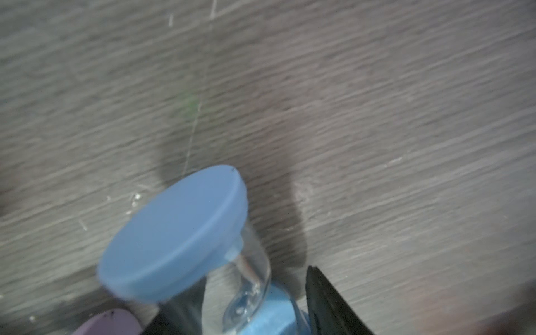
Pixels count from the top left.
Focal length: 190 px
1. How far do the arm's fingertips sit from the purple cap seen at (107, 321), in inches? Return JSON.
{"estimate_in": 3.0}
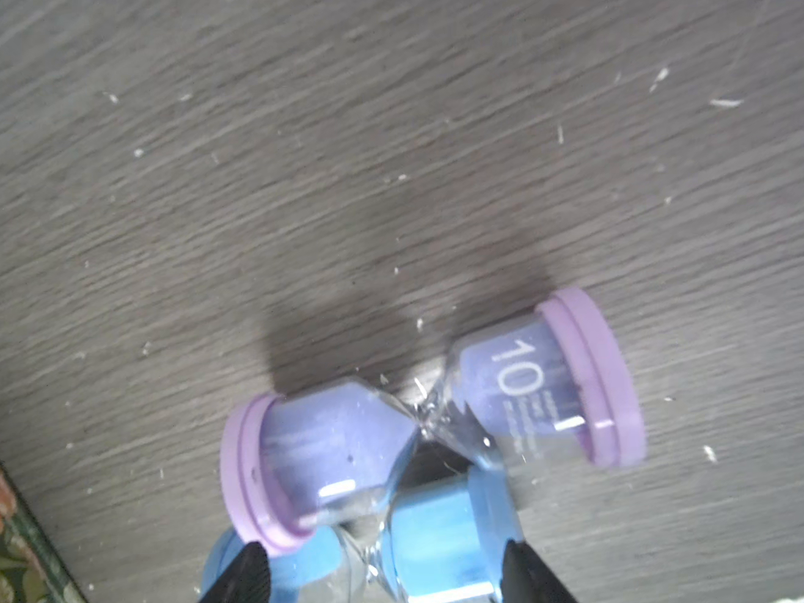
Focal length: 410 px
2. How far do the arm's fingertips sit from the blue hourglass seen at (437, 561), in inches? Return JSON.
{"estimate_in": 1.2}
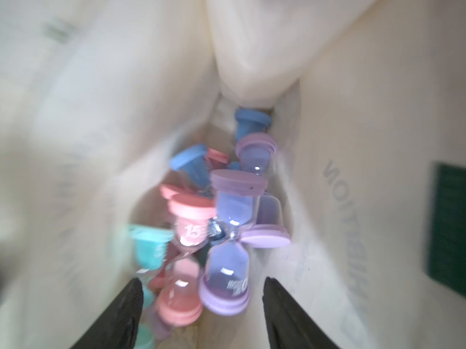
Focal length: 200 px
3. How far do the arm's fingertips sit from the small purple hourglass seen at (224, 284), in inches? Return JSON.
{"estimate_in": 2.8}
